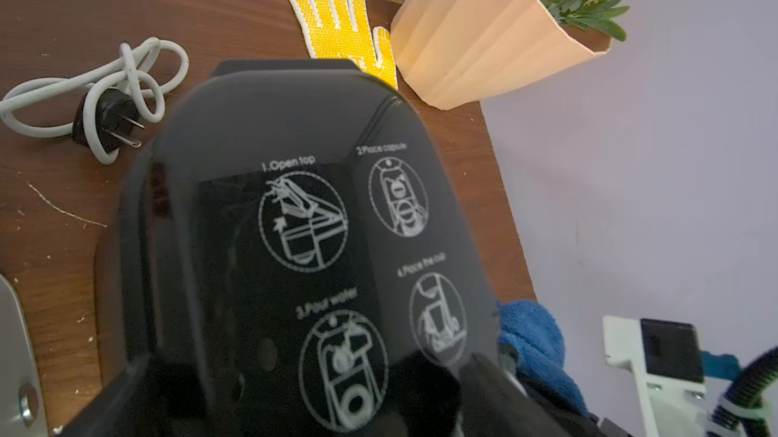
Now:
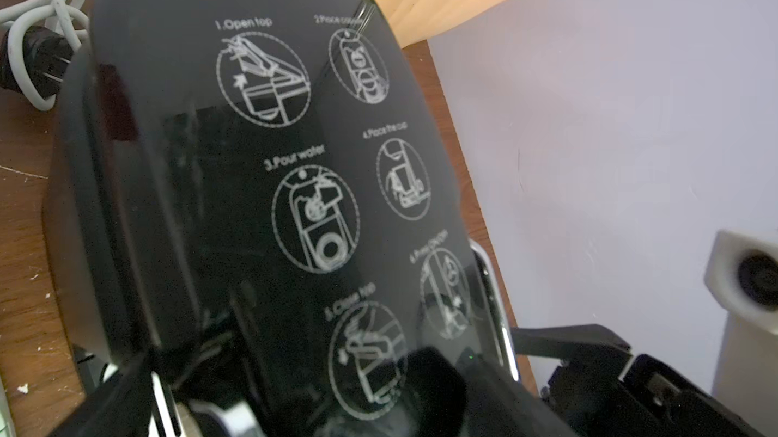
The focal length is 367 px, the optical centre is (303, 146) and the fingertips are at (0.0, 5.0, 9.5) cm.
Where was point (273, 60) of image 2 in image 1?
[313, 200]
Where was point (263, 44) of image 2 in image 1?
[305, 184]
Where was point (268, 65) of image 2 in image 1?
[308, 205]
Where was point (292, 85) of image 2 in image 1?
[330, 225]
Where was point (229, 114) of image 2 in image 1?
[266, 259]
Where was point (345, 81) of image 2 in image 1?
[383, 215]
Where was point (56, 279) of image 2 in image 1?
[100, 324]
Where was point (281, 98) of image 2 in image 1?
[318, 239]
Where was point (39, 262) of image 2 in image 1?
[87, 306]
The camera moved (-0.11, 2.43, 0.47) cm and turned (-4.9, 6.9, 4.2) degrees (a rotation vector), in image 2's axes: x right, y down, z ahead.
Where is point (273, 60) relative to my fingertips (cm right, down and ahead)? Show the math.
Same point in image 1: (313, 200)
Lens distortion: small
With the camera's turn undone = (313, 200) rotated by (4.9, -6.9, -4.2) degrees = (272, 169)
Disparity in y = 169 - 60 = 109 px
Pixels from centre = 169 - 146 = 23 px
Depth = (focal length · move down - pixels from centre · move ahead) / disparity = (367 · 2.43 - 23 · 0.47) / 109 = (891.81 - 10.81) / 109 = 881 / 109 = 8.1 cm
Right of the camera = (x - centre x) · depth / focal length = (273 - 303) · 8.1 / 367 = -0.7 cm
Down from the camera = (y - centre y) · depth / focal length = (60 - 146) · 8.1 / 367 = -1.9 cm
Offset = (right, down, depth) - fingertips = (-0.7, -1.9, 8.1) - (0.0, 5.0, 9.5) = (-0.7, -6.9, -1.4) cm
Would the fingertips close on that exact spot? no
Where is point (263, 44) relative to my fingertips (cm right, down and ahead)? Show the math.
Same point in image 1: (305, 184)
Lens distortion: small
With the camera's turn undone = (305, 184) rotated by (4.9, -6.9, -4.2) degrees = (262, 154)
Disparity in y = 154 - 44 = 110 px
Pixels from centre = 154 - 146 = 8 px
Depth = (focal length · move down - pixels from centre · move ahead) / disparity = (367 · 2.43 - 8 · 0.47) / 110 = (891.81 - 3.76) / 110 = 888.05 / 110 = 8.1 cm
Right of the camera = (x - centre x) · depth / focal length = (263 - 303) · 8.1 / 367 = -0.9 cm
Down from the camera = (y - centre y) · depth / focal length = (44 - 146) · 8.1 / 367 = -2.3 cm
Offset = (right, down, depth) - fingertips = (-0.9, -2.3, 8.1) - (0.0, 5.0, 9.5) = (-0.9, -7.3, -1.4) cm
Would the fingertips close on that exact spot? no
